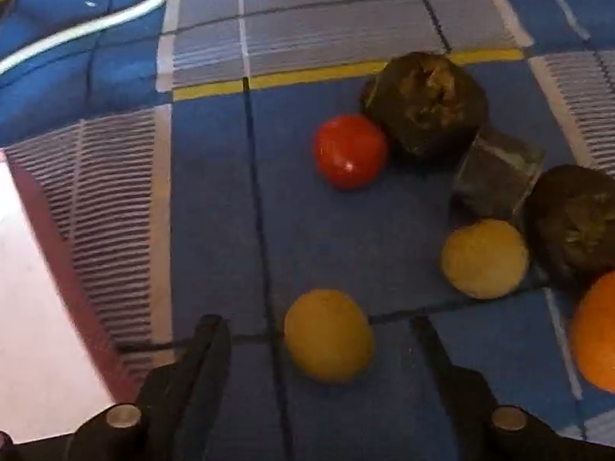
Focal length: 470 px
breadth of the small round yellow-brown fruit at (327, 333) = 0.024 m
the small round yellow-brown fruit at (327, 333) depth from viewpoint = 0.128 m
